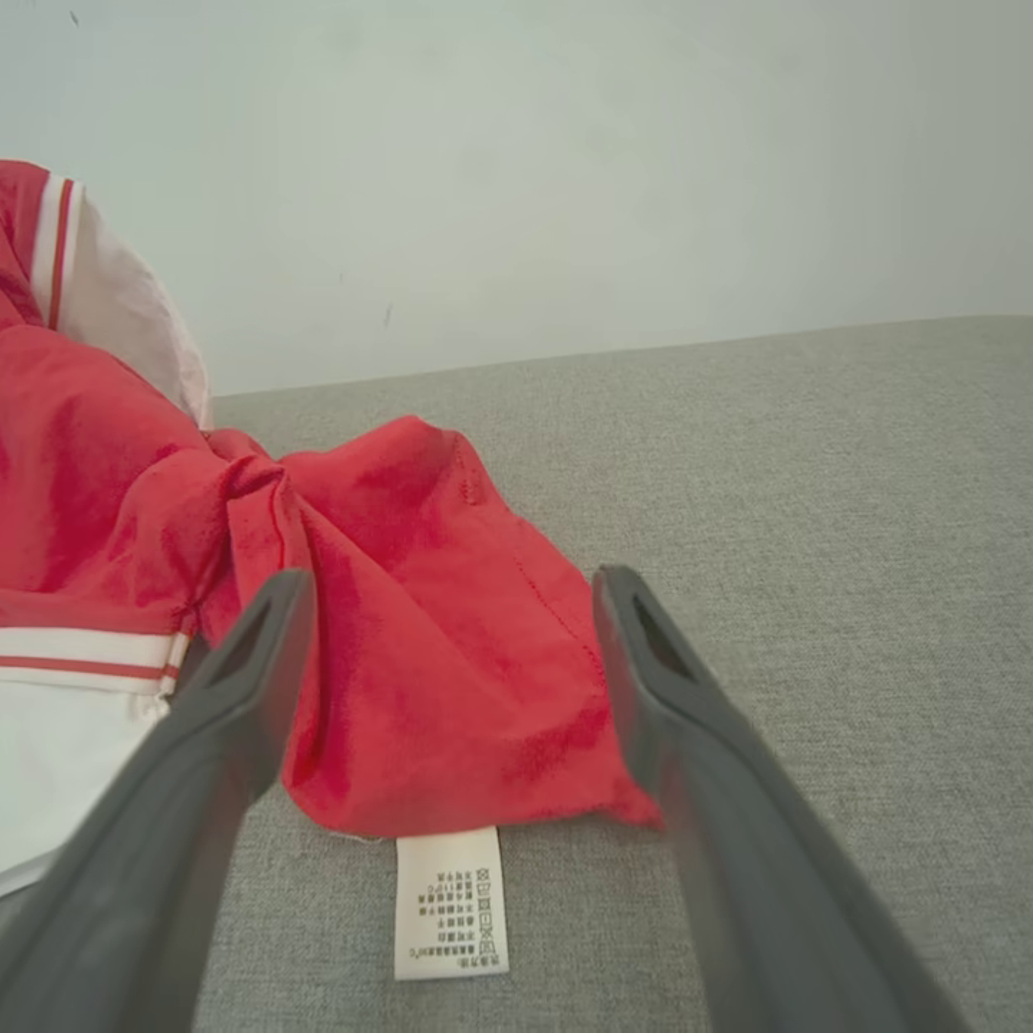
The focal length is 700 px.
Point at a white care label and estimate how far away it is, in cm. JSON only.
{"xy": [451, 901], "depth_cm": 16.9}
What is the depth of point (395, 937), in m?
0.165
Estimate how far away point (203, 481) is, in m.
0.215
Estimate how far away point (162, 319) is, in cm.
32.7
